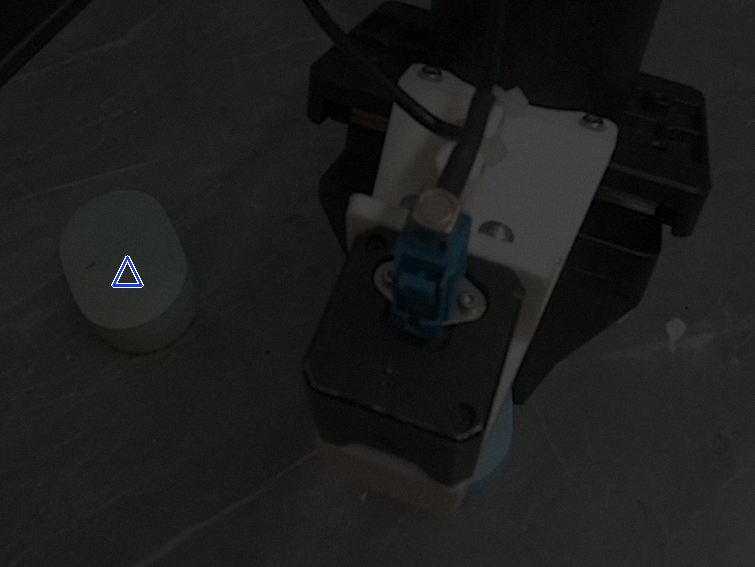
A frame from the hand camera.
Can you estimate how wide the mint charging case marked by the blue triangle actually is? Roughly 0.041 metres.
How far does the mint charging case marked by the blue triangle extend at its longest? I'd say 0.062 metres.
